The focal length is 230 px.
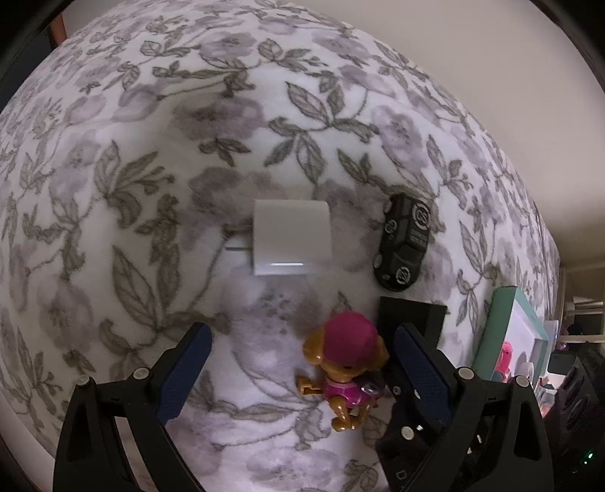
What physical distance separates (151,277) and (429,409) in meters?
0.162

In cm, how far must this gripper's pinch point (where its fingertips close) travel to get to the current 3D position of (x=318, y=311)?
1.9

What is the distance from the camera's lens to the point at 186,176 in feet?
0.442

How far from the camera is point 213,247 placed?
0.135 meters

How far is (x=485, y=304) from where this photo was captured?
19.1 centimetres

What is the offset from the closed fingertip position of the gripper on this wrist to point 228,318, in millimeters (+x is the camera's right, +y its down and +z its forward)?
(-44, 0, 2)

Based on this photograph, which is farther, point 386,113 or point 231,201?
point 386,113

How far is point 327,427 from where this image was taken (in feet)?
0.449

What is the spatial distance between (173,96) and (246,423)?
0.844 ft

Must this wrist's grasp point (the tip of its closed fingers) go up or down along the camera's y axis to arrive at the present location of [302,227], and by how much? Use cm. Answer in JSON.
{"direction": "up", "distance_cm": 5.2}

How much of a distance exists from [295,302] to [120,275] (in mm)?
117

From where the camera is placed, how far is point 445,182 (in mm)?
192

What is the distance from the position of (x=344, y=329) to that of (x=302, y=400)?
0.213 ft

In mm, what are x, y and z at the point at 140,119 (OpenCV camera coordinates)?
(-131, -115, 129)

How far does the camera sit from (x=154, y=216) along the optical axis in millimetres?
127

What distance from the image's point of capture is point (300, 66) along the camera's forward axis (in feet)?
0.559

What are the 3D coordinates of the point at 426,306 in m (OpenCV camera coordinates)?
(0.074, 0.027, 0.122)

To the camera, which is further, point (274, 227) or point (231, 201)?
point (231, 201)

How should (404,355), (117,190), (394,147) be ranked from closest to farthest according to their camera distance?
(404,355)
(117,190)
(394,147)

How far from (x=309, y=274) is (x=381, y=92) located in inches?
8.16

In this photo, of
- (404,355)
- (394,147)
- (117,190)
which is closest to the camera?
(404,355)

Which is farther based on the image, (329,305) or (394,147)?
(394,147)

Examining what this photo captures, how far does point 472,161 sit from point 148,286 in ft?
1.149

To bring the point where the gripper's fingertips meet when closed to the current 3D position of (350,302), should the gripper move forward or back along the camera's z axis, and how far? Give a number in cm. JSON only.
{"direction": "forward", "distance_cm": 2.2}

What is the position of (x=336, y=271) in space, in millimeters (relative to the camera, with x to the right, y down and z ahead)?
(23, 7, 152)

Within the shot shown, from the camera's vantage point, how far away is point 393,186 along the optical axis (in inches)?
6.82

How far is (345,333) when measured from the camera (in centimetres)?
11.5
